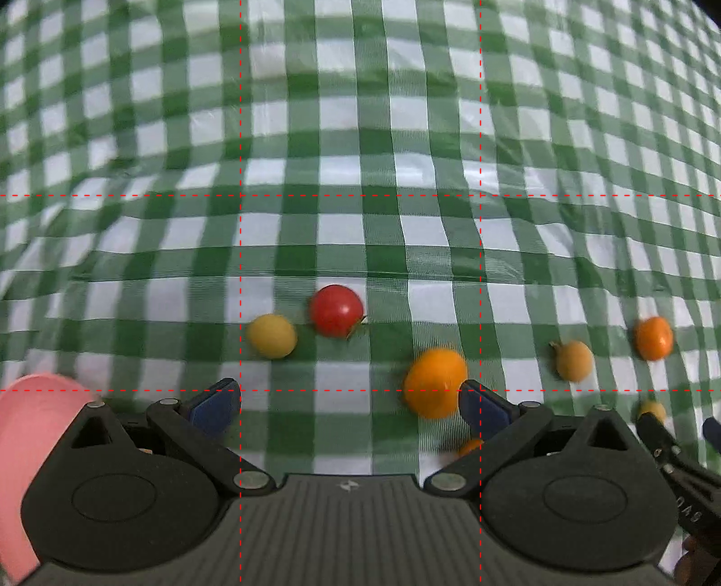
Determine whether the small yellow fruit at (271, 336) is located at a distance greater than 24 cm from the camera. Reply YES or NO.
NO
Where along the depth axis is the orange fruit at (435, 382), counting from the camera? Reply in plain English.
17 cm or so.
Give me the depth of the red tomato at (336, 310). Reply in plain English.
About 19 cm from the camera.
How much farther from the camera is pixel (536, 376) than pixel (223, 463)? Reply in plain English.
Pixel (536, 376) sits 14 cm further back.
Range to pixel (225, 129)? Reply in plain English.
About 26 cm from the camera.
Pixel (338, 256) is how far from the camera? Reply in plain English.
Looks like 23 cm.
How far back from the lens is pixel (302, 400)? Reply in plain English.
Somewhere near 19 cm.
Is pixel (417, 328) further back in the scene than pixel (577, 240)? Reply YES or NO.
NO
